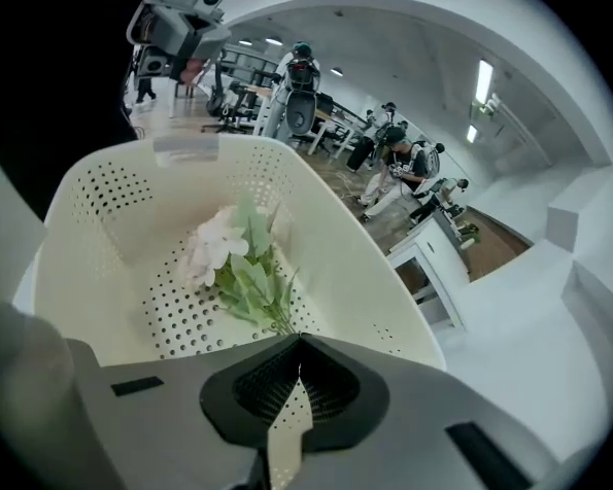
Q: Say the depth of pixel <311, 210>. Report lengths in centimetres.
A: About 18.8 cm.
Q: Looking at this photo, what's the depth of pixel <438, 251>, in centimetres?
A: About 75.3 cm.
Q: Pixel <318, 352> and pixel <296, 236>: which of them is farther from the lens?
A: Pixel <296, 236>.
Q: How far off is pixel <385, 327> from whoever took this picture, in centimetres?
A: About 14.2 cm.
Q: Depth to pixel <273, 333>, please. Report lengths in centimetres.
A: About 18.4 cm.
